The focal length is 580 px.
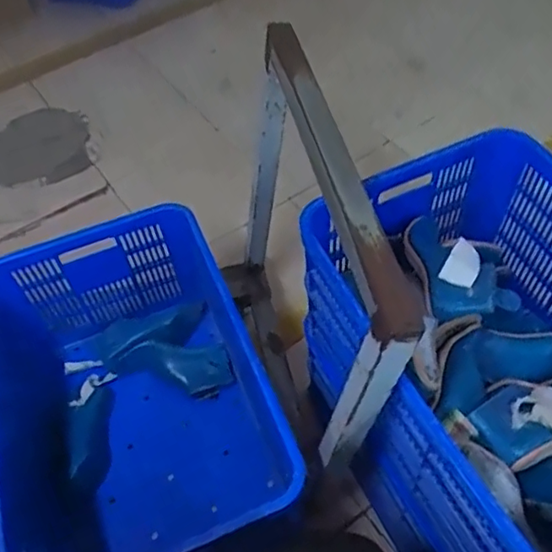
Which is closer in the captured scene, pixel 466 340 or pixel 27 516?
pixel 466 340

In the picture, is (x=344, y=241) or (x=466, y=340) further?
(x=466, y=340)

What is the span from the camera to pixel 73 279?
47.70 inches

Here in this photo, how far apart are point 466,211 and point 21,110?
2.07 metres

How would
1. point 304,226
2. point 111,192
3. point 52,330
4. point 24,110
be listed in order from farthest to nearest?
1. point 24,110
2. point 111,192
3. point 52,330
4. point 304,226

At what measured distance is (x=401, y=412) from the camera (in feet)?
2.55

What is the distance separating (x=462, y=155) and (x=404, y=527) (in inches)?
25.37

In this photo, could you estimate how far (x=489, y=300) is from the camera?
84.7 centimetres

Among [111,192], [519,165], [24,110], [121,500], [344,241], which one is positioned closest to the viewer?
[344,241]

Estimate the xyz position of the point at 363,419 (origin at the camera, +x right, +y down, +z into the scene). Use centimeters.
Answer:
(11.3, 18.7, 74.9)

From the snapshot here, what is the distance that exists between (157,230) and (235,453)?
0.47 metres

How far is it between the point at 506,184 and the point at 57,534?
1.01m

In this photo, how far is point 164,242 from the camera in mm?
1202

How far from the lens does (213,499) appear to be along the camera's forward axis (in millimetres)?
1092

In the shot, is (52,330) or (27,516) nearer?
(27,516)

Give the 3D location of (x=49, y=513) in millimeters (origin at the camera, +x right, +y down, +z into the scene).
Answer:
(-409, 429, 1041)

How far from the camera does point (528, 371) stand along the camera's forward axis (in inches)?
37.99

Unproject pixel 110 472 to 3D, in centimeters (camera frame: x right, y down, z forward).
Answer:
(-32.2, 38.1, 112.1)

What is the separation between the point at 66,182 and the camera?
6.675 ft

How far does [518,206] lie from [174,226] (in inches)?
25.95

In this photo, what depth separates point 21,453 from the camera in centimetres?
106.5

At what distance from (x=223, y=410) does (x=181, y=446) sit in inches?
4.26

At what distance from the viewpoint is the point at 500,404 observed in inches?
32.23
